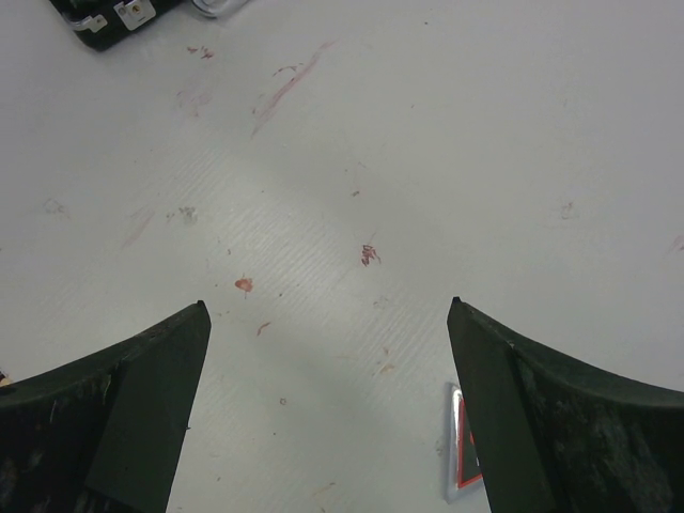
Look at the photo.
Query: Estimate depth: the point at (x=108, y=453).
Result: roughly 8.6 cm
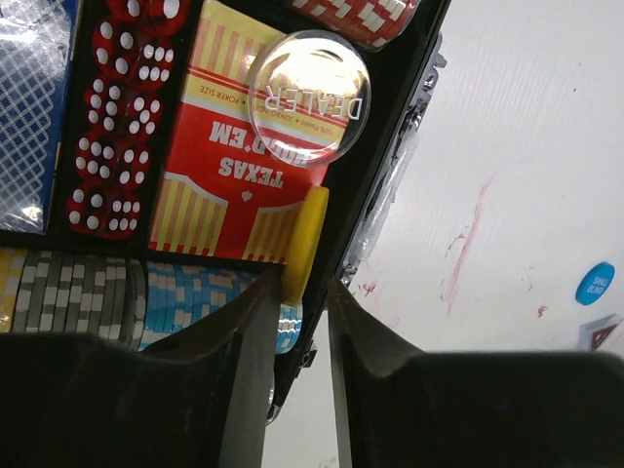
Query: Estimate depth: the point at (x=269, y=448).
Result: roughly 28.3 cm
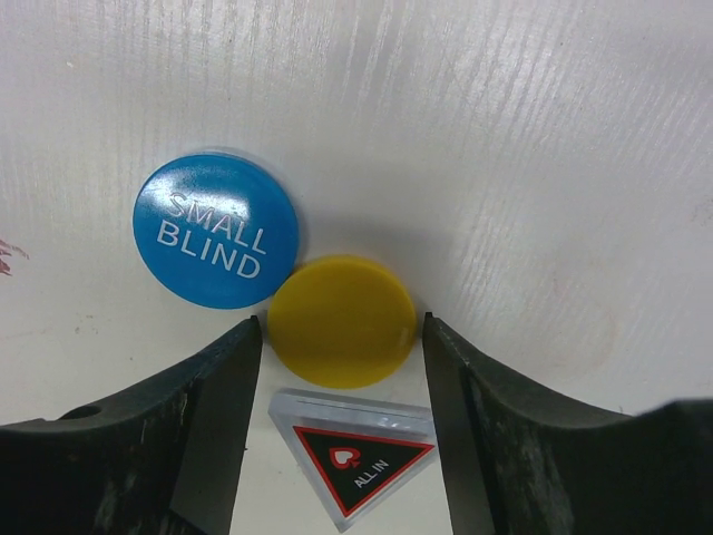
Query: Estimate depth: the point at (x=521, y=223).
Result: roughly 13.5 cm
